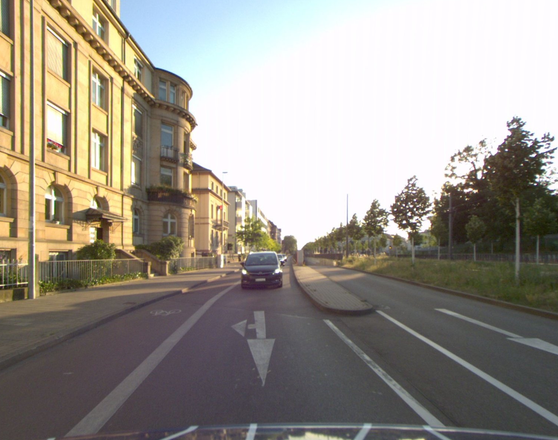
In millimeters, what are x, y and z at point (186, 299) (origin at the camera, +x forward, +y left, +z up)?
(11857, 3405, -2921)

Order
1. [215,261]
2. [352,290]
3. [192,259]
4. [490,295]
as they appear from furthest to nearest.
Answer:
1. [215,261]
2. [192,259]
3. [352,290]
4. [490,295]

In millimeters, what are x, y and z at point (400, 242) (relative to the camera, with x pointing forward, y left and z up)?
(71291, -24752, -5018)

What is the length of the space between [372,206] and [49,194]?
2595cm

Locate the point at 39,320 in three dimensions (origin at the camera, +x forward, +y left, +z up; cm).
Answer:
(716, 553, -230)

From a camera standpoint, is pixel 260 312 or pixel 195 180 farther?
pixel 195 180

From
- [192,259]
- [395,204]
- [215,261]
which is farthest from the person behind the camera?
[215,261]

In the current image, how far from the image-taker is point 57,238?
15.9m

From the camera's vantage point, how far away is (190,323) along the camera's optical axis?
25.2 ft

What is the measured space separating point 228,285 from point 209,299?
5204 millimetres

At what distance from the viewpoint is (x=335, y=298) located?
10.8 m

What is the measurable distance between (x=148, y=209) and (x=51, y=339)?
70.4ft

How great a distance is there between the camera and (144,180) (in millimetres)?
25808

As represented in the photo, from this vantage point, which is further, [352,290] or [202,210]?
[202,210]

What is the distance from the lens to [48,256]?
15107mm

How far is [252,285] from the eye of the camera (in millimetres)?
13826

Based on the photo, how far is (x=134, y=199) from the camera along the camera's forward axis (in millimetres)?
23754

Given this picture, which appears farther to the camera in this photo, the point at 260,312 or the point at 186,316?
the point at 260,312

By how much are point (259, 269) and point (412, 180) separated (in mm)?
13408

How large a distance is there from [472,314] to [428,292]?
4.61 metres

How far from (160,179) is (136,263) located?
1130 cm

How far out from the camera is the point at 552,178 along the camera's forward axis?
56.5 meters

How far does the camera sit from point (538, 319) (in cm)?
766
